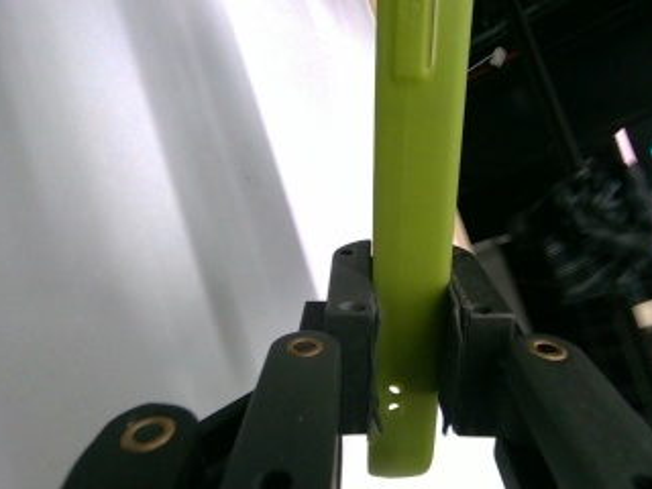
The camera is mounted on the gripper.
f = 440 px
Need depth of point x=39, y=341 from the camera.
roughly 0.121 metres
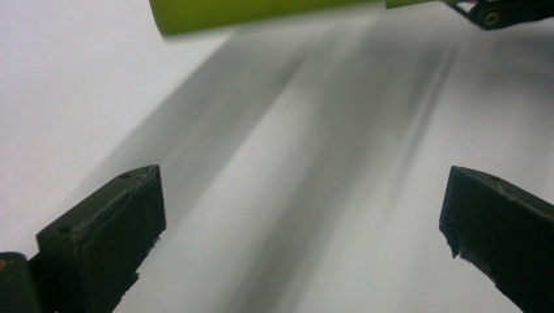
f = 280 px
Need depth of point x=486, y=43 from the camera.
roughly 0.258 metres
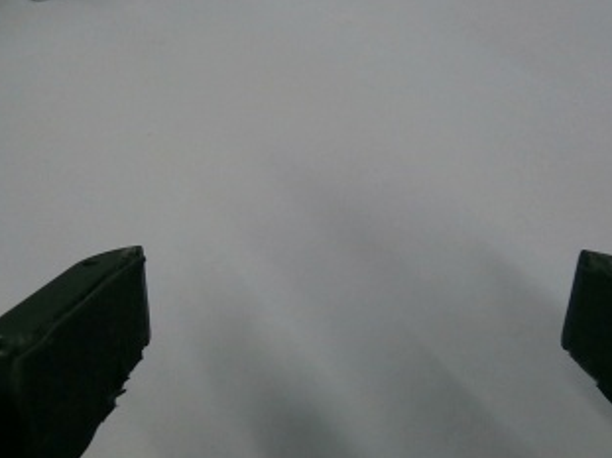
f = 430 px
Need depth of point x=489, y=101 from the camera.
roughly 0.188 metres
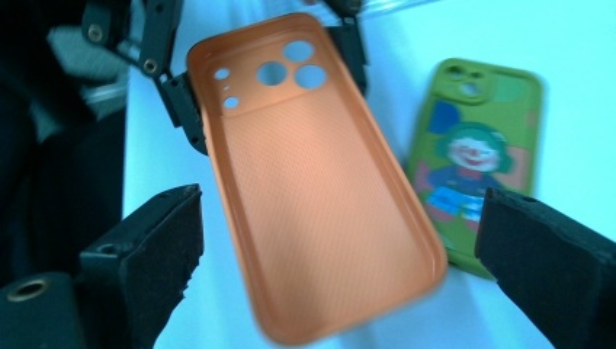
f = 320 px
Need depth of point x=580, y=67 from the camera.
roughly 0.234 metres
